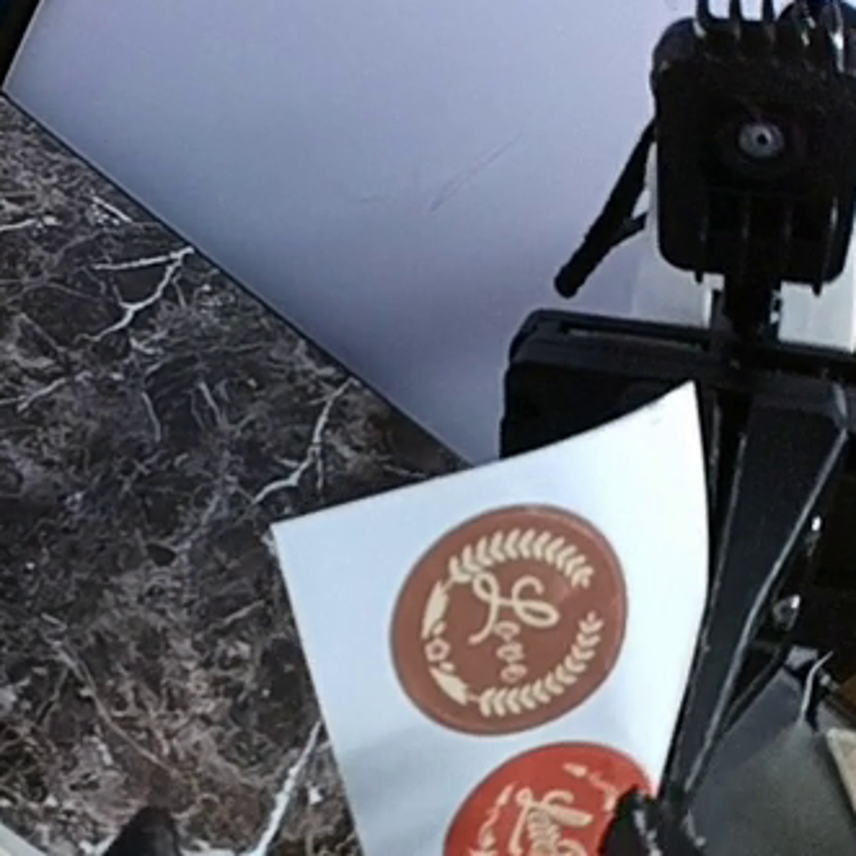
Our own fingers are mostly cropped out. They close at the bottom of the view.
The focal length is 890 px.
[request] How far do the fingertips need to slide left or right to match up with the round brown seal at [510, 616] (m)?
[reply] Right: 0.015 m.
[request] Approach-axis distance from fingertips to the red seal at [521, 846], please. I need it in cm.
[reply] Around 1.4 cm.
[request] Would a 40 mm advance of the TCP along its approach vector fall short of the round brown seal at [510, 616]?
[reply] No.
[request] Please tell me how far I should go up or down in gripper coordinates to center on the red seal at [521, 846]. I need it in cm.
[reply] Down: 2.1 cm.
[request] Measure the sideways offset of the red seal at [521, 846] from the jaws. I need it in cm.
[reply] Right: 1.8 cm.
